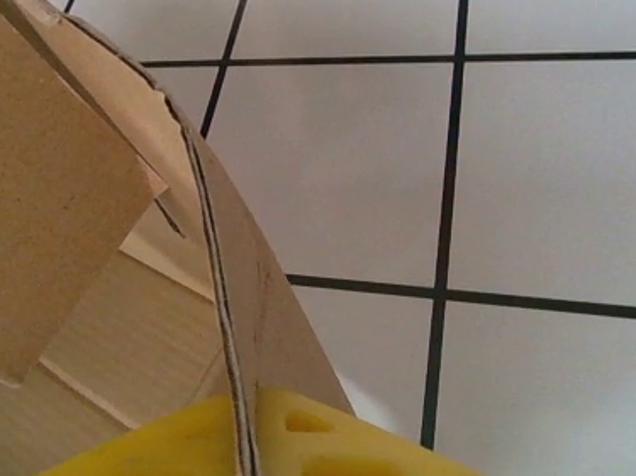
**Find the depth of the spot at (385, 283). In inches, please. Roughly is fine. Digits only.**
9

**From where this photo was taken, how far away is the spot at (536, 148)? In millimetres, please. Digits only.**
243

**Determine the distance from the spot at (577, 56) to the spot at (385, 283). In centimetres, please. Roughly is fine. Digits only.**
12

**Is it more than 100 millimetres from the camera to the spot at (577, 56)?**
yes

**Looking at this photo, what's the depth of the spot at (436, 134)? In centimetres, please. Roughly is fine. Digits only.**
25

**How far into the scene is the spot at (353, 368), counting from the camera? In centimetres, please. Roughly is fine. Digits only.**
22

